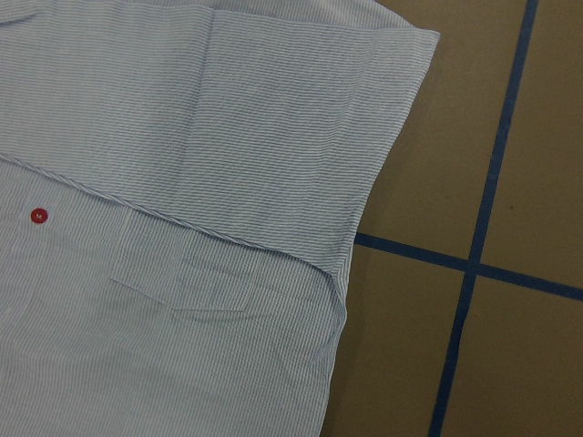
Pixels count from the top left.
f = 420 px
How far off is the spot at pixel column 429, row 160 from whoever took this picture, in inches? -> 14.0 in
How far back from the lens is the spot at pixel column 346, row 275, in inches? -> 13.2 in
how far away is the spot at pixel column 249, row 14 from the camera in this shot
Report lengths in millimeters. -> 363 mm
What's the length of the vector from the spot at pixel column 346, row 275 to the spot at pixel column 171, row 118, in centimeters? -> 19.4 cm
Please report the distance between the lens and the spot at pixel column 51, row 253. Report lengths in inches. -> 13.4 in
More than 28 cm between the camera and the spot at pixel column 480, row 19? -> yes
